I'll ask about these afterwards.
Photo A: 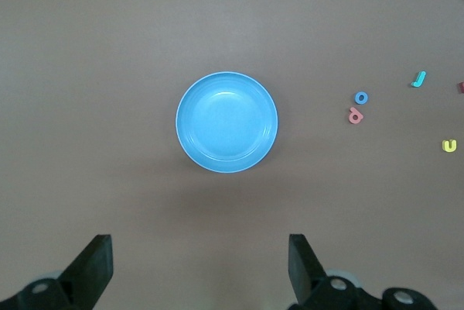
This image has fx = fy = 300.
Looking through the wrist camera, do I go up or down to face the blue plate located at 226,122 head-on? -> Up
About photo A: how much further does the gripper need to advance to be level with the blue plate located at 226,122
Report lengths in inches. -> 17.3 inches
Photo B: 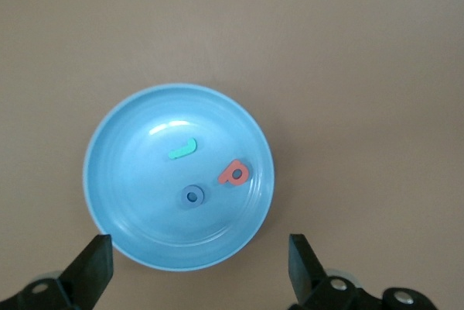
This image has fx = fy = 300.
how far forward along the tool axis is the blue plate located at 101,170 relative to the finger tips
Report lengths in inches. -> 6.0 inches
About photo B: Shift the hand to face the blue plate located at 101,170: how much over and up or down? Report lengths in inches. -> Left by 4.5 inches, then up by 0.1 inches
